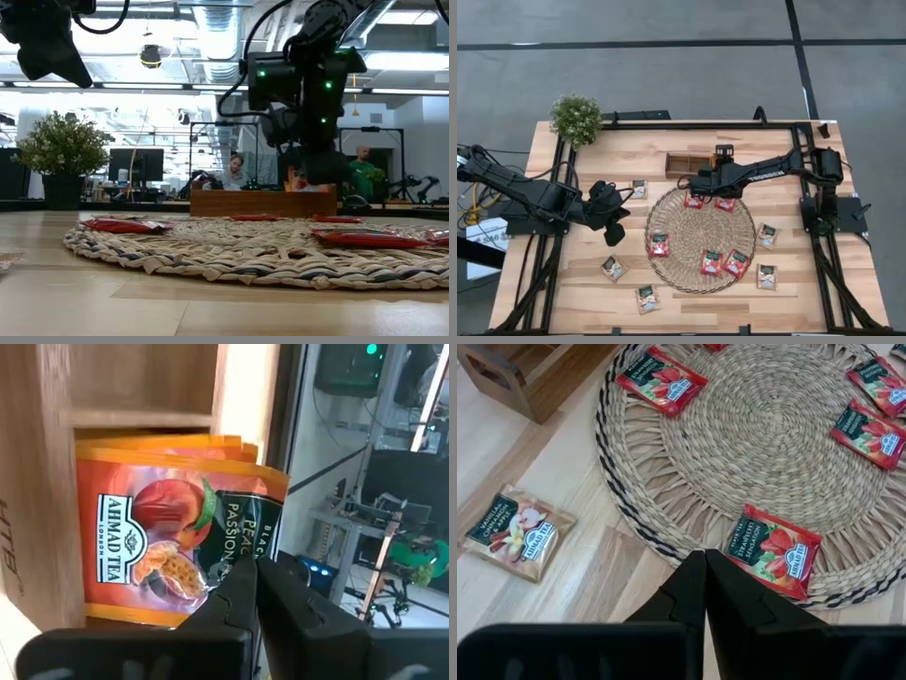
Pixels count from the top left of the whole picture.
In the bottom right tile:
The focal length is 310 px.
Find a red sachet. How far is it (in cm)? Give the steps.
Location: (771, 549)
Edge pixels: (732, 535), (810, 568)
Size in pixels = sqrt((810 - 732)**2 + (568 - 535)**2) = 85 px
True size ~ 7.2 cm
Depth = focal length * true size / size in pixels = 310 * 7.2 / 85 = 26.3 cm
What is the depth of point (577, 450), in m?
0.296
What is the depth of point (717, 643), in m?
0.086
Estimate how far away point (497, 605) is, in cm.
24.3
